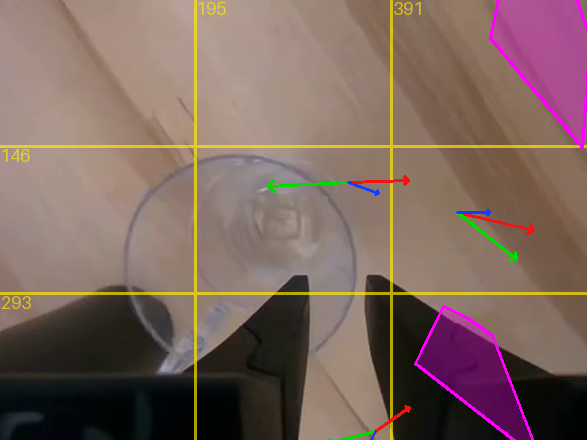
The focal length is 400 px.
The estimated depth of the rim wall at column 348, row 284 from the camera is 0.20 m.
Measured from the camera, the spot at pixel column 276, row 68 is 0.19 m away.
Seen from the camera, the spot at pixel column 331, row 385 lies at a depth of 0.21 m.
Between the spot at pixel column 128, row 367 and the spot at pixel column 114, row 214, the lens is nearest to the spot at pixel column 128, row 367.
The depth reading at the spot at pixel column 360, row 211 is 0.19 m.
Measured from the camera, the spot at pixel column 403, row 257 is 0.19 m away.
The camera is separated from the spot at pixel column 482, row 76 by 0.17 m.
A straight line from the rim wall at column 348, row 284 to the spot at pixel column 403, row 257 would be 0.03 m long.
